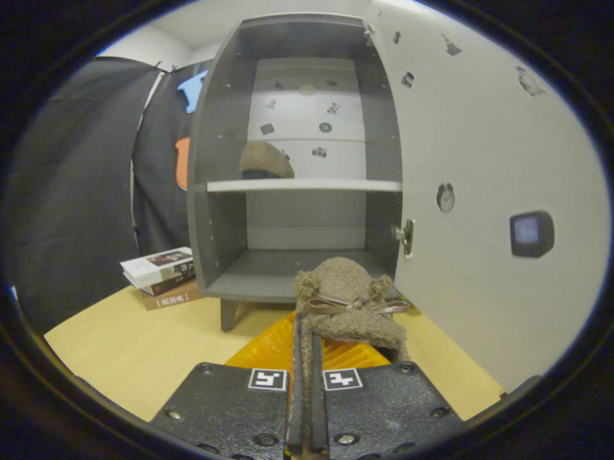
How much distance lies between the small round knob at (446, 196) and the grey shoe cabinet at (220, 211), point to point? ~40 cm.
what is distance between point (413, 114) and point (217, 318) ~63 cm.
Now find how far point (361, 110) is from point (392, 145). ~30 cm.
